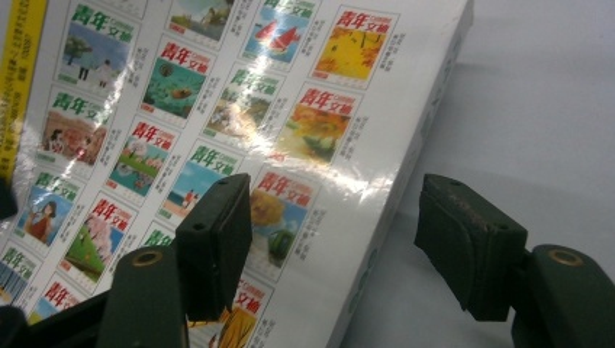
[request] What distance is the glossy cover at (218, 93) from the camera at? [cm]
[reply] Estimated at 14.0 centimeters.
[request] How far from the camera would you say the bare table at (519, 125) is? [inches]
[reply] Roughly 4.9 inches from the viewpoint.
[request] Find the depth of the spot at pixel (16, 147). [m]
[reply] That's 0.147 meters.
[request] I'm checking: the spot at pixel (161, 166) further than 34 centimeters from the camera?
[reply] no
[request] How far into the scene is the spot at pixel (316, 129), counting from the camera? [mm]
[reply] Somewhere near 121 millimeters.
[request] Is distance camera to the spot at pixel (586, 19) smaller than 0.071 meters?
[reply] no
